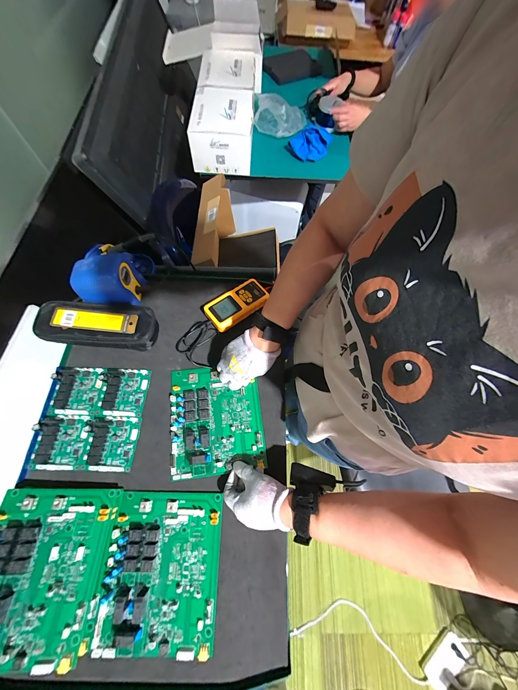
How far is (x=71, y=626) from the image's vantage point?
0.330 metres

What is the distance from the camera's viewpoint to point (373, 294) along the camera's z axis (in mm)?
210

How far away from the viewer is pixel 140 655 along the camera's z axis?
0.337 metres

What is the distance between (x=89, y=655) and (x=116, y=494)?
7.71 inches

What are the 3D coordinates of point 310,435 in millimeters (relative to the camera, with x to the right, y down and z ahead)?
(83, 146, 389)

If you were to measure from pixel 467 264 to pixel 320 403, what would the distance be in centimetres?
26.8

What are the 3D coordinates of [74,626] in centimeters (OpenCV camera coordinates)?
(-25.1, 38.4, 32.9)

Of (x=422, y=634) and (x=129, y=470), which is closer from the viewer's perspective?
(x=129, y=470)

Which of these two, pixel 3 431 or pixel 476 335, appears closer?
pixel 476 335

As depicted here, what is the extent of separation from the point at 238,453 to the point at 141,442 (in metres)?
0.183

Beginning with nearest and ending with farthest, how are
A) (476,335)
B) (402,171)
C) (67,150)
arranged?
(476,335) → (402,171) → (67,150)

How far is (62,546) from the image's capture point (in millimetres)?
369

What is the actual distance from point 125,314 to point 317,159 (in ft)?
2.973

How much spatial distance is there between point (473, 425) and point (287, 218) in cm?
122.8

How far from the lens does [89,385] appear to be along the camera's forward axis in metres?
0.486

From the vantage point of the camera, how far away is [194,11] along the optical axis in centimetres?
127.4

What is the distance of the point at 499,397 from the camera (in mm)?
145

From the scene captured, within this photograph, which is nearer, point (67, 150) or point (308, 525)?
point (308, 525)

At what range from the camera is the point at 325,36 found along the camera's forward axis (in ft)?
3.836

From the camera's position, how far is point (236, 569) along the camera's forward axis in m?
0.384

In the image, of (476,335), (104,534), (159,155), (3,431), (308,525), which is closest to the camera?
(476,335)

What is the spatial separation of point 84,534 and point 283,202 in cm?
127.8

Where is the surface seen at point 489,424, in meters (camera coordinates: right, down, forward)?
(0.143, 0.049, 0.150)
